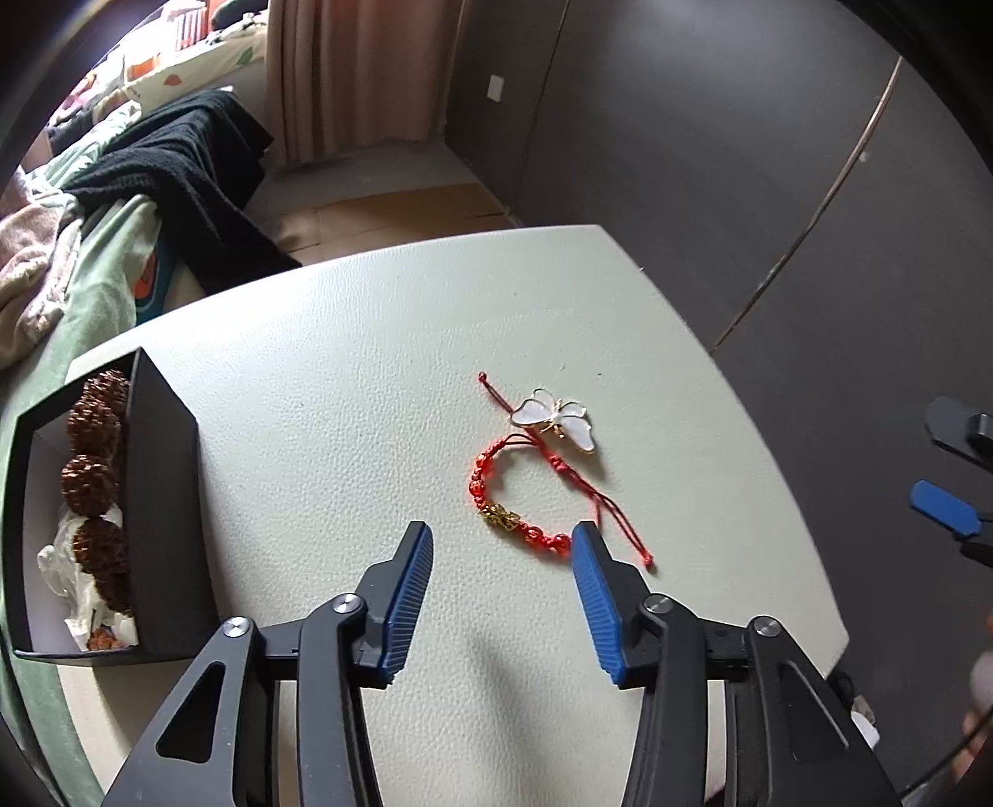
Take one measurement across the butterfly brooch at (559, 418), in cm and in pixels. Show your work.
Physical size ~ 3.5 cm
Opposite edges: (521, 404), (591, 430)
Apparent size = sqrt((591 - 521)**2 + (430 - 404)**2) = 75 px
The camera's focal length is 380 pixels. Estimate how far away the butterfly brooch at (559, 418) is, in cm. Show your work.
Distance from the camera = focal length * physical size / apparent size = 380 * 3.5 / 75 = 17.7 cm
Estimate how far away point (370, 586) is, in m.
0.084
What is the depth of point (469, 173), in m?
1.130
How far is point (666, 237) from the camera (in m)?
0.565
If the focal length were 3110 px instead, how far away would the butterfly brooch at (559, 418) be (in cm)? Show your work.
Distance from the camera = focal length * physical size / apparent size = 3110 * 3.5 / 75 = 145.1 cm
